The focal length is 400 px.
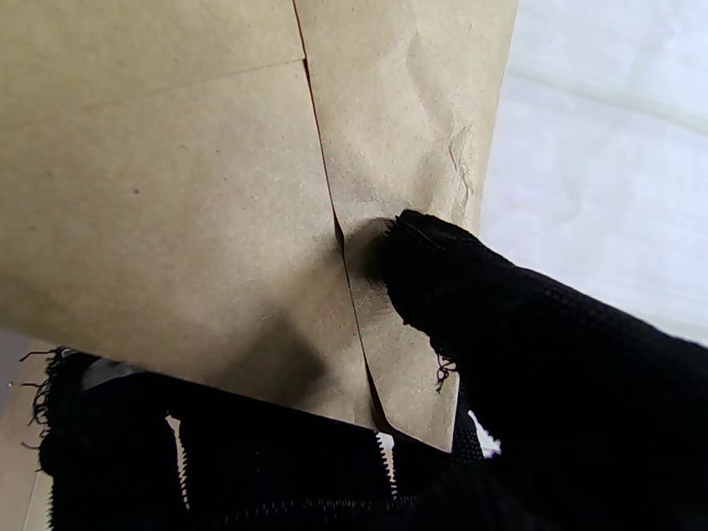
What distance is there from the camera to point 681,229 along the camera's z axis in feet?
2.201

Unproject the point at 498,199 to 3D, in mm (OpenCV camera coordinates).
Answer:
(216, -99, 614)

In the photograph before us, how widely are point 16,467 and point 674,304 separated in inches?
36.79

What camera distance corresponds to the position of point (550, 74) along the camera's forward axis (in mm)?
682

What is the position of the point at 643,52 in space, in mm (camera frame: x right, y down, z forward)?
(516, -380, 734)

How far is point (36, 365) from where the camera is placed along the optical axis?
440 mm

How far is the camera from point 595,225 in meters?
0.640

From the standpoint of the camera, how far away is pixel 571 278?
615 mm

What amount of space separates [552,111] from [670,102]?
243 millimetres

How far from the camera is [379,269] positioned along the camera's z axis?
11.0 centimetres

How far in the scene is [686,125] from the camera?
28.30 inches

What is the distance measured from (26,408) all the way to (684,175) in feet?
3.334

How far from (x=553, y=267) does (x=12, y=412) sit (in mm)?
709

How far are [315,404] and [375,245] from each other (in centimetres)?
4.3

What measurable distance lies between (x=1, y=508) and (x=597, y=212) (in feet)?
2.929

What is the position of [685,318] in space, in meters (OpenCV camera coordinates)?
(0.514, 0.083, 0.643)

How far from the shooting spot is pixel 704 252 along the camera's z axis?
67.3cm

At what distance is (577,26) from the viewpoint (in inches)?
28.17
